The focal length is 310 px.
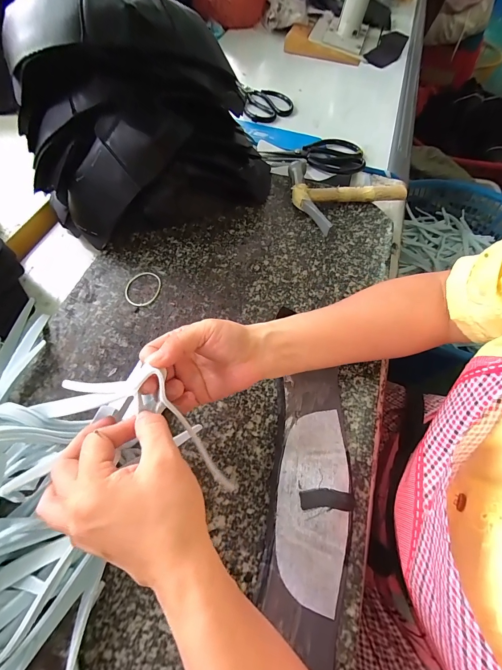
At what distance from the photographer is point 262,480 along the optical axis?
1.003 feet

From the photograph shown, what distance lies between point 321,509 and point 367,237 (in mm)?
349

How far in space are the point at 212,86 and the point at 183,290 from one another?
9.31 inches

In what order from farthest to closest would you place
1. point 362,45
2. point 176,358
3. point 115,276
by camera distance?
1. point 362,45
2. point 115,276
3. point 176,358

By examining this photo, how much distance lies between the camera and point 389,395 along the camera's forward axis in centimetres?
45.9

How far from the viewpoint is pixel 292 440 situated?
0.304 m

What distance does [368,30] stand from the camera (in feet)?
2.156

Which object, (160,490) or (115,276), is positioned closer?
(160,490)

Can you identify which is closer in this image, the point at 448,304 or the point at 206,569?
the point at 206,569

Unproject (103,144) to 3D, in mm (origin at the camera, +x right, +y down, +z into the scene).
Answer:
(-159, -209, 323)

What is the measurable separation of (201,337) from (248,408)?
11.6cm

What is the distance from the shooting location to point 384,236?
433mm

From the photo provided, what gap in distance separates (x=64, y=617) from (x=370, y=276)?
44.4 cm

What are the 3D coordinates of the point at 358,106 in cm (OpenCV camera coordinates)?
(30.3, -64.1, 78.8)

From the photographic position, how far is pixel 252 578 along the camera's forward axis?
0.275 meters

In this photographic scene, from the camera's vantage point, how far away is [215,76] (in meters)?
0.322

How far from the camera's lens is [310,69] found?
2.236 feet

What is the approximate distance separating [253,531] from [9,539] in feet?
0.604

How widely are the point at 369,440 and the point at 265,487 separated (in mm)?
113

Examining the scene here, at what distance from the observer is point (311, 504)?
0.884 ft

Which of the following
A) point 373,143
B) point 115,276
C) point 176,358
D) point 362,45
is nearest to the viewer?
point 176,358

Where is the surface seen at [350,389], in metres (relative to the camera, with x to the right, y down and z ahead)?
(0.110, 0.057, 0.342)

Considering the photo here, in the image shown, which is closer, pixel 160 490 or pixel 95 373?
pixel 160 490
